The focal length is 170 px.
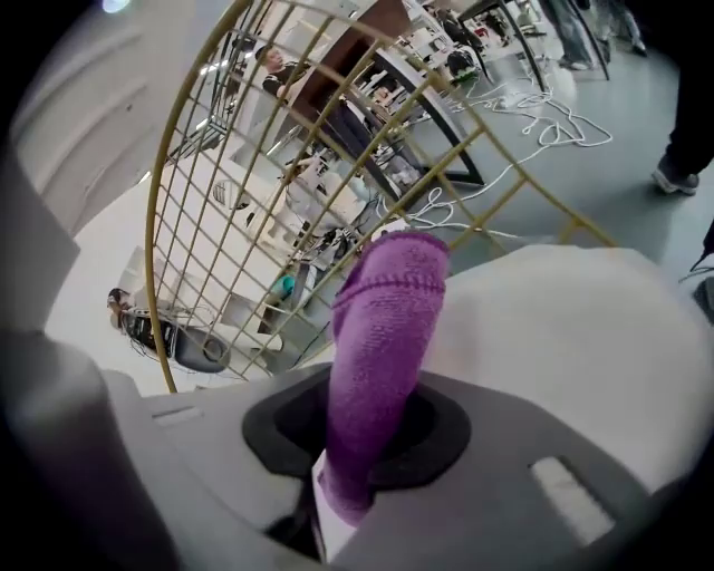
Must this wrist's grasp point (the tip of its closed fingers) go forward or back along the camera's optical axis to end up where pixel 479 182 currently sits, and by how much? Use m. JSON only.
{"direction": "forward", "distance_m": 0.464}

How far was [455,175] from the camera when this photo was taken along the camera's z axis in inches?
25.78

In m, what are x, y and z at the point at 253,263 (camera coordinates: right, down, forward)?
(-1.390, -0.235, 1.988)

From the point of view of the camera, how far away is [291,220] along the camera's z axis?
7.075 ft

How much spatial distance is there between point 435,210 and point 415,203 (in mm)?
168

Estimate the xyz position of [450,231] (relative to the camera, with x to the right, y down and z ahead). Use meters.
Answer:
(0.371, -0.207, 0.629)

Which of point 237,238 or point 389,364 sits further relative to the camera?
point 237,238

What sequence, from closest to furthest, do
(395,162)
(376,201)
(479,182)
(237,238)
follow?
(479,182) → (395,162) → (376,201) → (237,238)

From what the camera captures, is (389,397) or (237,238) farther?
(237,238)

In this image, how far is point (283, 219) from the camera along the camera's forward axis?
6.811ft

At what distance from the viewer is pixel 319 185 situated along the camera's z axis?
1.286 metres

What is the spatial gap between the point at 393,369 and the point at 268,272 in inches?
95.87

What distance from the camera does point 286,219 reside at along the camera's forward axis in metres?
2.102

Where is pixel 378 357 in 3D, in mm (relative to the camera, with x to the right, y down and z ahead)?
(7, 28, 58)

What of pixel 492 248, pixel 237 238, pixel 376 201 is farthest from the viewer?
pixel 237 238

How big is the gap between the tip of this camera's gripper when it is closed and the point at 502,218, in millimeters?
685

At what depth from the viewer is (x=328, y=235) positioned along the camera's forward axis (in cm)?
145.1

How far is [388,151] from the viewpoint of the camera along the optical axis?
1.511 m

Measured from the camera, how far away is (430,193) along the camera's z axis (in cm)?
80.6

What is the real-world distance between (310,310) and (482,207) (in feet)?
4.057

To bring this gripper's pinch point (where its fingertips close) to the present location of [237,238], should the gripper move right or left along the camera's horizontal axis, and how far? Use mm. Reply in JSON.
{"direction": "left", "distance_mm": 1569}

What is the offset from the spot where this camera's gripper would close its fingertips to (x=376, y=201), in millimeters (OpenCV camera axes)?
(135, -672, 1112)

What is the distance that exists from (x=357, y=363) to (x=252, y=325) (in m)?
2.420

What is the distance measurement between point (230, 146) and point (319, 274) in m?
4.562

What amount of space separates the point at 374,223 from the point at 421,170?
44.7cm

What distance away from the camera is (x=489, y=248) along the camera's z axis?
1.561 feet

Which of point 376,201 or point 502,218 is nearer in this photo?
point 502,218
